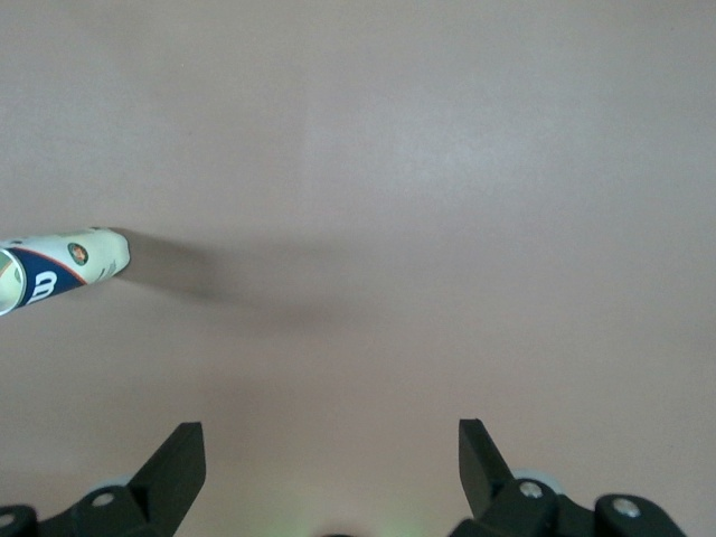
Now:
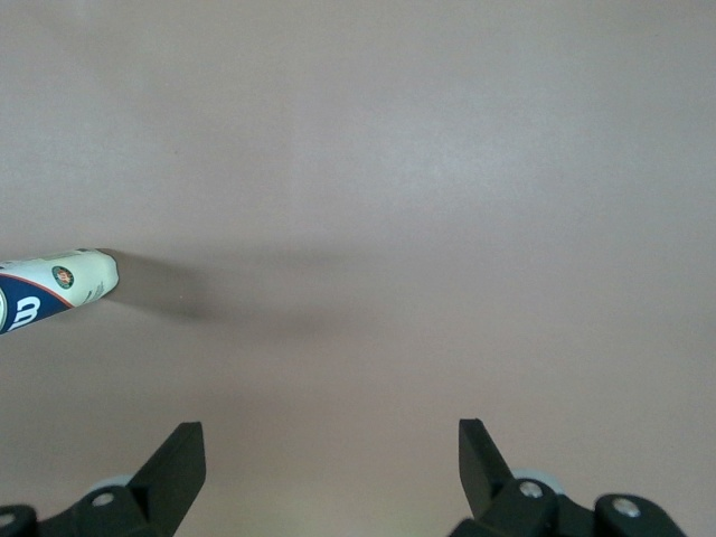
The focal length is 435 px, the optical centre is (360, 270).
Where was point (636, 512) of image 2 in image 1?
on the gripper
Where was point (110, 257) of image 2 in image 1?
[122, 237]
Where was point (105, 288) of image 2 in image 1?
[117, 266]
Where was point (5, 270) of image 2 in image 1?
[23, 244]
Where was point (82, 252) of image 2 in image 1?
[95, 230]
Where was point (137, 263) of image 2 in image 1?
[148, 243]
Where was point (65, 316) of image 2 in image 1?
[78, 292]
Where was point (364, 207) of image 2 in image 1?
[375, 193]
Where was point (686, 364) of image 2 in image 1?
[686, 356]
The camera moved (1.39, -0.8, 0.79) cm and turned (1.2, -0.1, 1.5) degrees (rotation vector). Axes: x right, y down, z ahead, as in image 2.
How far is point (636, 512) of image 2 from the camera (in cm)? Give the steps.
Match in image 1: it moves with the camera, so can't triangulate
Depth by eye: about 9.3 cm
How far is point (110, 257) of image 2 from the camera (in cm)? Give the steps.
Match in image 1: (122, 237)
Lens distortion: small
With the camera's turn undone = (122, 237) rotated by (-1.2, 0.1, -1.5) degrees = (123, 252)
Parallax in x = 123 - 110 = 13 px
Pixels from centre = 123 - 360 = -237 px
Depth = (focal length * move right - pixels from centre * move ahead) / parallax = (435 * 1.39 - (-237) * 0.79) / 13 = (604.65 - (-187.23)) / 13 = 791.88 / 13 = 60.9 cm
